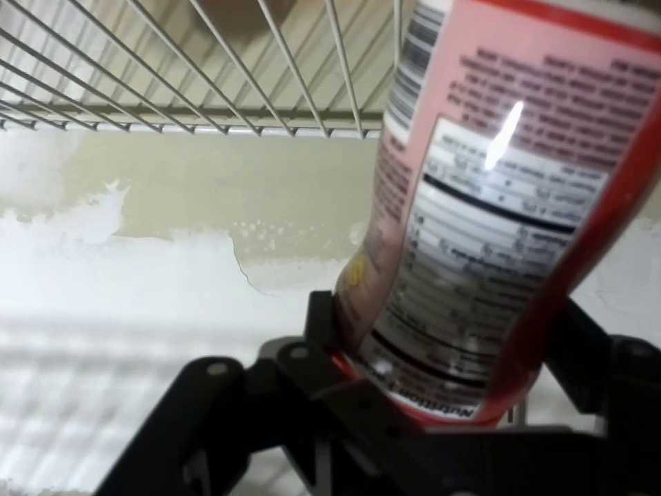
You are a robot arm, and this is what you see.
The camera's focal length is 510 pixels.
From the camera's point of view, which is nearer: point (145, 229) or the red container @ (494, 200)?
red container @ (494, 200)
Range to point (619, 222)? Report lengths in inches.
4.0
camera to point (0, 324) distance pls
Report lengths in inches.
16.6
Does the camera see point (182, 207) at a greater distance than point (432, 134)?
Yes
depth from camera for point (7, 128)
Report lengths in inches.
16.9
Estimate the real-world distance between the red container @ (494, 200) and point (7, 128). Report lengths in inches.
17.9
